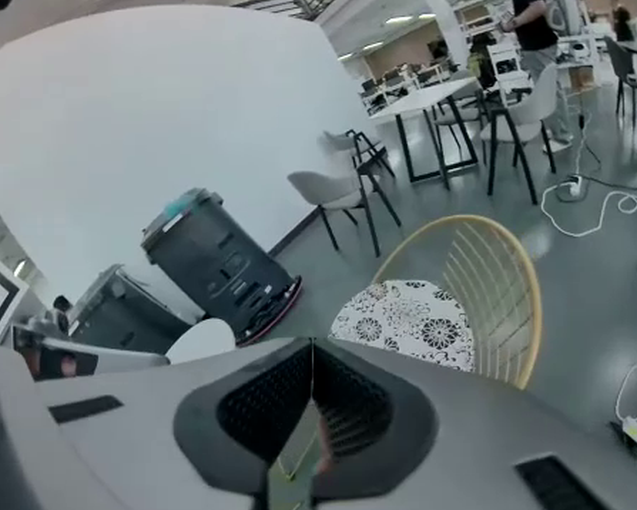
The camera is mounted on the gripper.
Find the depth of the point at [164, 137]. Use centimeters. 138.0 cm
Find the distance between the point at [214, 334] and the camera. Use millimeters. 670 mm
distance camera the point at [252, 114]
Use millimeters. 1681 mm
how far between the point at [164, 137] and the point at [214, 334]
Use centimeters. 168.2 cm
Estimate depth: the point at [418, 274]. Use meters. 1.176 m
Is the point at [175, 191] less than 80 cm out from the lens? no
